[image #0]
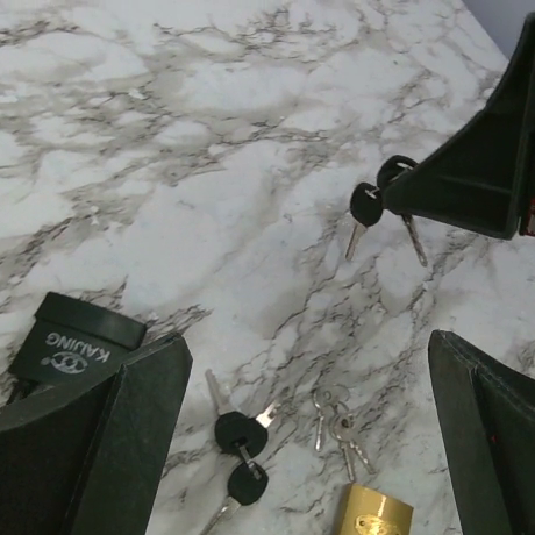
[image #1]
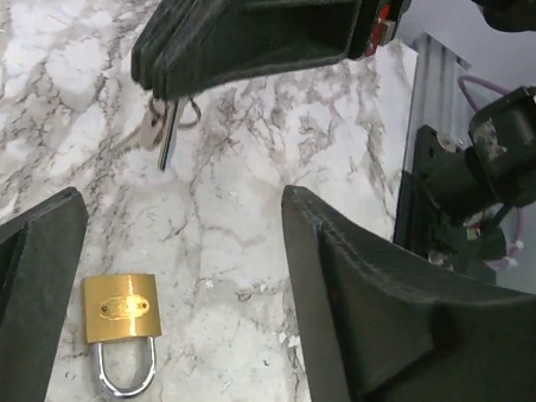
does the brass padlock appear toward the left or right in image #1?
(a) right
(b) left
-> b
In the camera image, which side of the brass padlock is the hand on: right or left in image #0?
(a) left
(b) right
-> a
